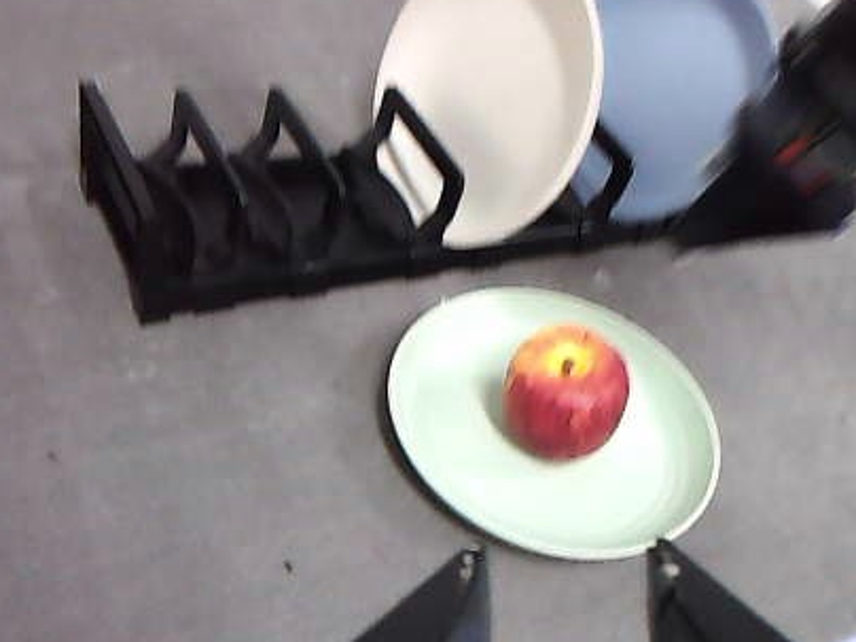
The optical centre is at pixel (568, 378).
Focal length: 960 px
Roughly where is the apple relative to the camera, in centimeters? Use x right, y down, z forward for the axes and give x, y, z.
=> -0.2, 1.0, 51.0
